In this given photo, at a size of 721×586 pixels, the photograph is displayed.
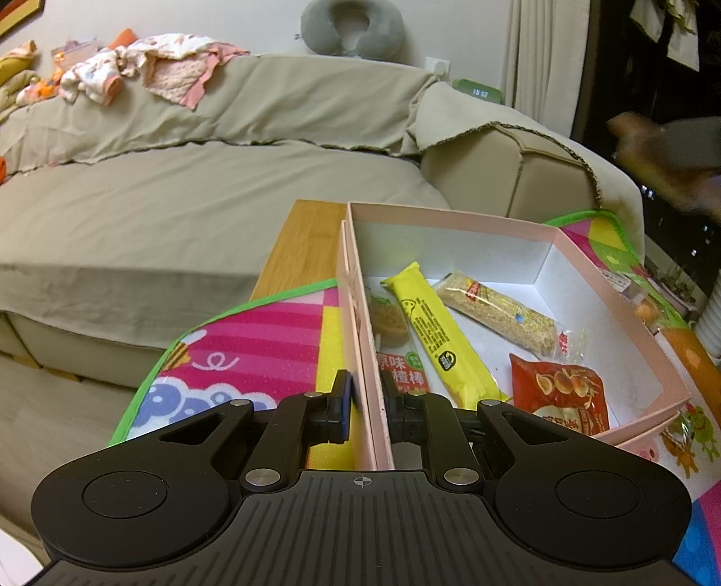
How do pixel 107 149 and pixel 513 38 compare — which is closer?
pixel 513 38

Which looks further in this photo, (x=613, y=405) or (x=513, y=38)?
(x=513, y=38)

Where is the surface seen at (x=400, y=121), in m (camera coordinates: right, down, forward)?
(0.109, -0.506, 0.874)

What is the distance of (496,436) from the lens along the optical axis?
0.248 ft

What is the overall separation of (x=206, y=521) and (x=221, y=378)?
0.149 meters

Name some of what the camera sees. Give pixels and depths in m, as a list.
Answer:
- pink cardboard box (455,221): 0.256 m
- beige sofa (180,189): 0.563 m
- red nut packet (563,397): 0.182 m
- hawthorn packet (397,361): 0.208 m
- colourful play mat (253,356): 0.199 m
- yellow snack stick (433,329): 0.219 m

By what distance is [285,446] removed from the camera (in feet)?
0.230

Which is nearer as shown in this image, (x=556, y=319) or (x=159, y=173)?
(x=556, y=319)

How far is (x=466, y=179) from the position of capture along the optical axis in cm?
56.4

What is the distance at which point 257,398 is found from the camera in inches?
6.93

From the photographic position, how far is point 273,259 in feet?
1.006

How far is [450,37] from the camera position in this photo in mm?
895

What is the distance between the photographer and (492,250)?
27.3 centimetres

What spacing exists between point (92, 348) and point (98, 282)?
0.201 metres

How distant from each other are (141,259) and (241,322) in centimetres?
33.6

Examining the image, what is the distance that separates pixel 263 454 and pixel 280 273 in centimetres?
23.5

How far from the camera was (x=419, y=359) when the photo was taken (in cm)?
21.2

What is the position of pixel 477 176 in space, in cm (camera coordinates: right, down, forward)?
(19.3, -20.5, 51.8)
